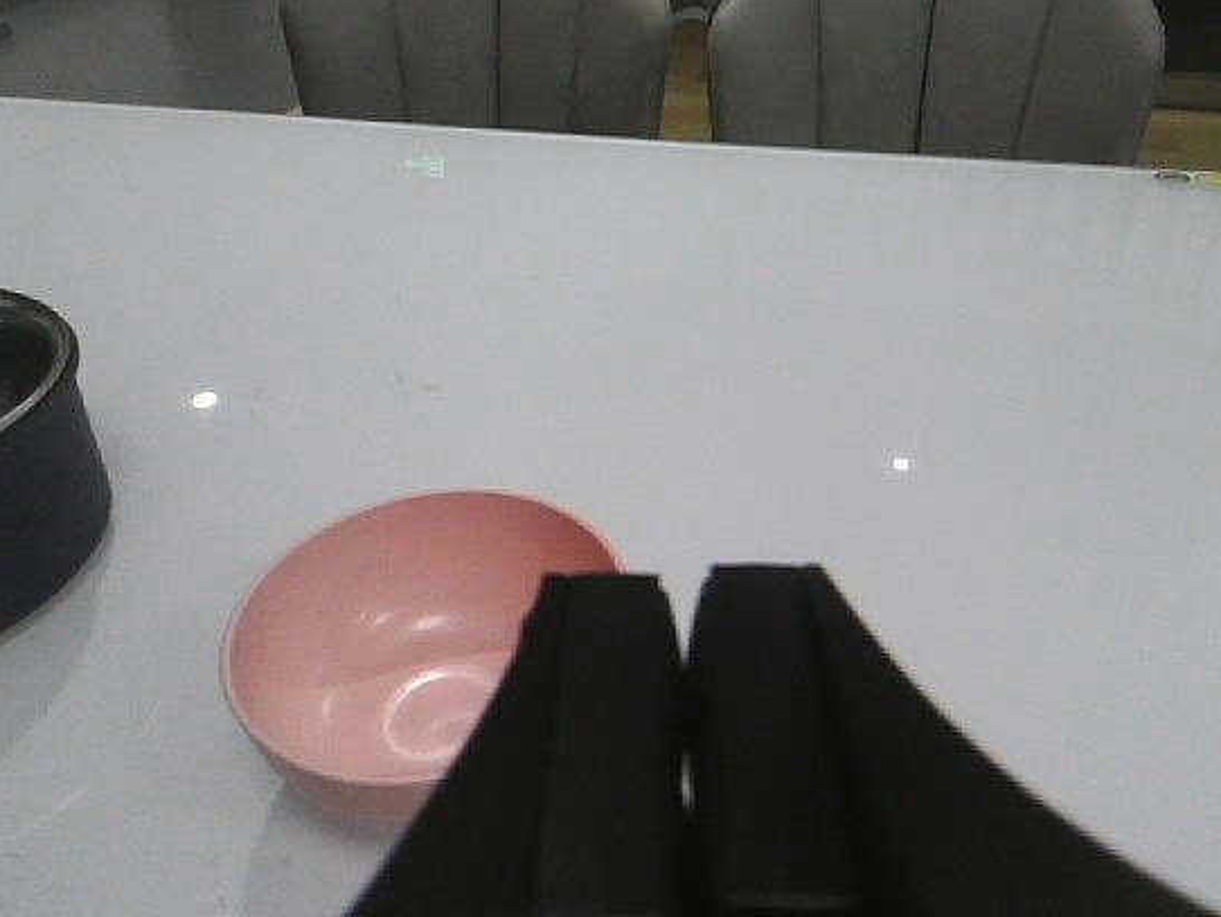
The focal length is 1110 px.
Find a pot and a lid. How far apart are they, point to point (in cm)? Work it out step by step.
Pot: pixel (25, 483), depth ≈ 42.4 cm
Lid: pixel (5, 343), depth ≈ 50.7 cm
Gap across the image ≈ 7.7 cm
Depth gap = 50.7 - 42.4 = 8.3 cm
Distance = √(gap across the image² + depth gap²) = √(7.7² + 8.3²) = 11.3 cm
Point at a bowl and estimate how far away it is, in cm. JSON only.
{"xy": [372, 645], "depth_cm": 41.4}
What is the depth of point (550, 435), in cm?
55.8
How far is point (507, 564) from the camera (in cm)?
42.8
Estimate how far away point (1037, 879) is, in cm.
6.9
